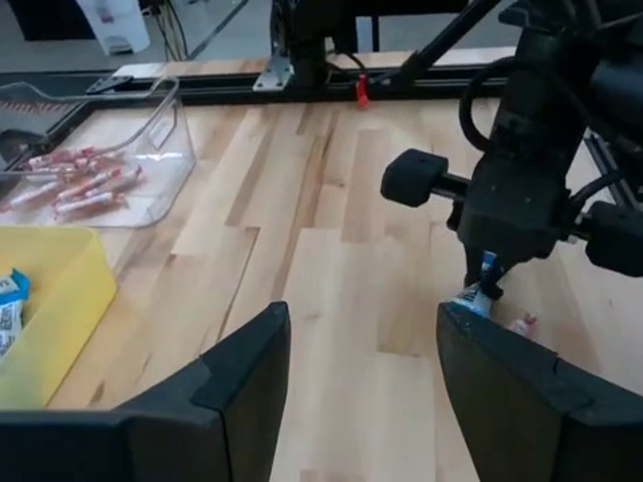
[request] From the camera, how far is pixel (x=117, y=109) in cm? Format: JSON
[reply] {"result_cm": 71.1}
[request] How far off is pixel (x=512, y=228) from whoever took this picture in cm? Format: JSON
[reply] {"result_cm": 25.3}
[request] Quick check: how far is pixel (x=26, y=232) from pixel (x=117, y=109) in cm? Format: JSON
[reply] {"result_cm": 37.5}
[request] depth from camera for pixel (x=249, y=43)
Measure in cm. Format: JSON
[reply] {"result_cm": 325.3}
